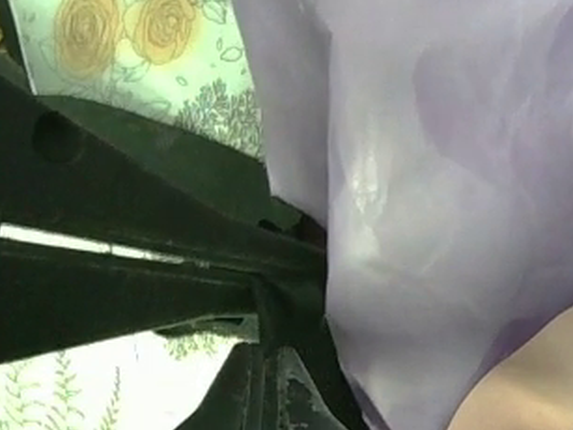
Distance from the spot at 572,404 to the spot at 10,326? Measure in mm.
approx 101 millimeters
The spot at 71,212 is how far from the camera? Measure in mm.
125 millimeters, roughly.
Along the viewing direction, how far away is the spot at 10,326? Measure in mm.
Looks like 118 millimeters.
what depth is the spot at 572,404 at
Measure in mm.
150 millimeters or so.
